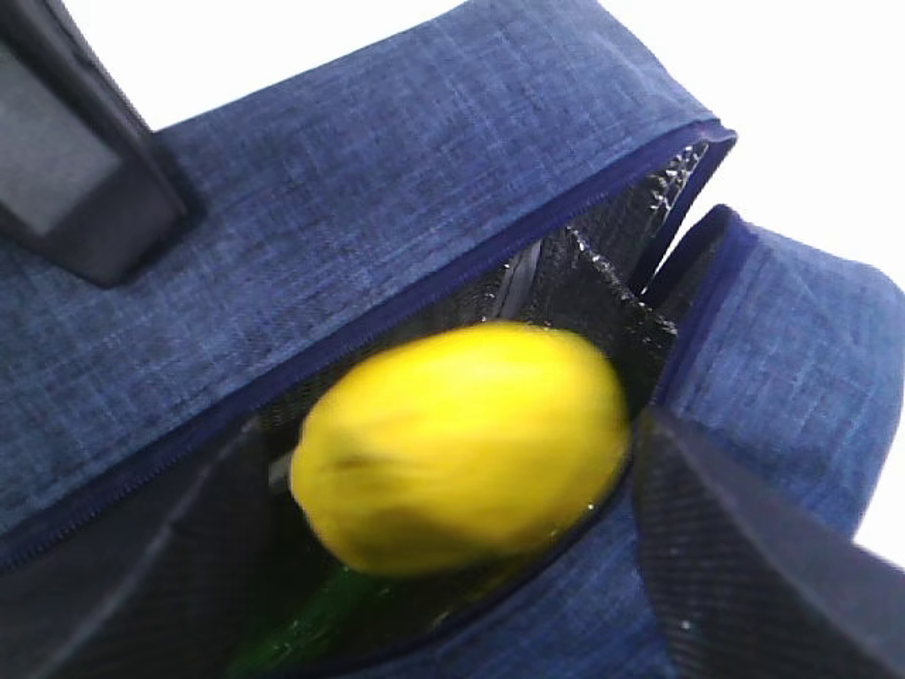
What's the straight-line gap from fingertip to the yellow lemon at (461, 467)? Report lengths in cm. 0.3 centimeters
